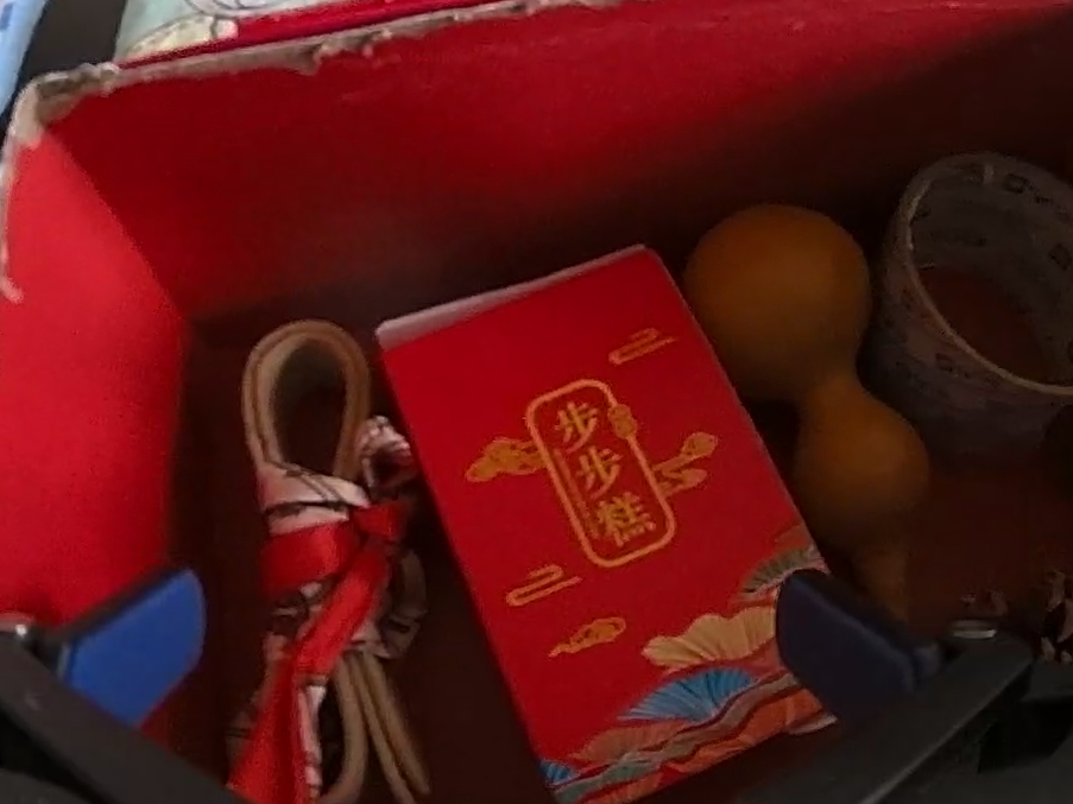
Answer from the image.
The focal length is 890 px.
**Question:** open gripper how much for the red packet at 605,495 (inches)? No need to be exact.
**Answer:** Looks like 3in.

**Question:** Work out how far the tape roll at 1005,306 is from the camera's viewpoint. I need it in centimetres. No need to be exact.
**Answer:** I'd estimate 26cm.

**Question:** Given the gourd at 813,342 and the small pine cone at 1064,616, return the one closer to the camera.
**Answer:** The small pine cone is closer.

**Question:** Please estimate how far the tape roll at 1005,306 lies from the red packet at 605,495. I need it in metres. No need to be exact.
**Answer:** roughly 0.16m

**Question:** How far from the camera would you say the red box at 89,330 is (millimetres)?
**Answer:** Roughly 192mm from the viewpoint.

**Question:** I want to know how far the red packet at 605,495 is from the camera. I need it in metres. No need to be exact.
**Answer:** Around 0.21m.

